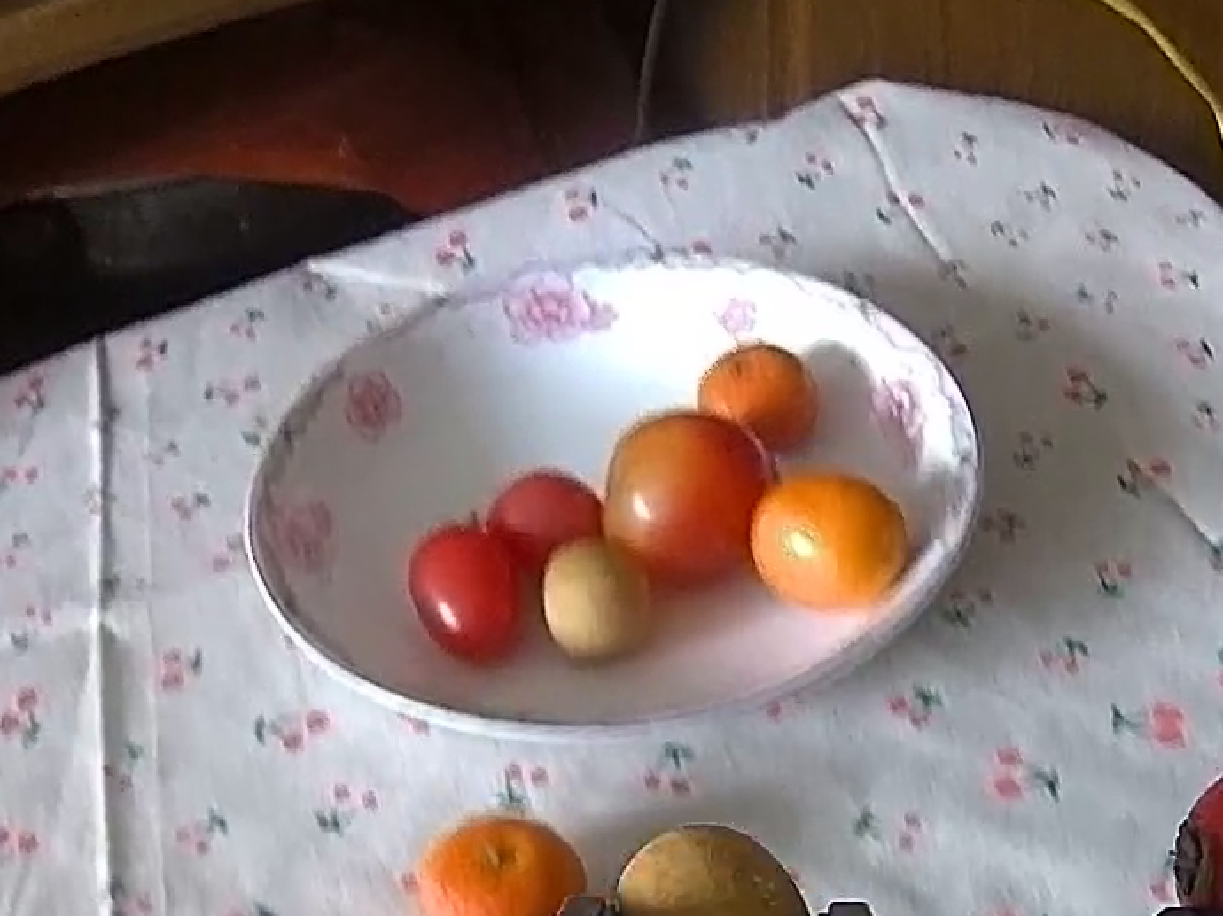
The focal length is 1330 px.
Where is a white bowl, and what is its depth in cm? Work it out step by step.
Pixel: (364, 427)
Edges: (250, 531), (982, 459)
Size in the image = sqrt((982 - 250)^2 + (531 - 459)^2) = 736 px
Physical size ≈ 18.0 cm
Depth = focal length * physical size / size in the image = 1330 * 18.0 / 736 = 32.5 cm
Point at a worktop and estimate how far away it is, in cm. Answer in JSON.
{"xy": [1179, 427], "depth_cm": 37.6}
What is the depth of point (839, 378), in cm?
36.5
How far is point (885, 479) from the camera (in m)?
0.342
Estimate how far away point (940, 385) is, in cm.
33.8
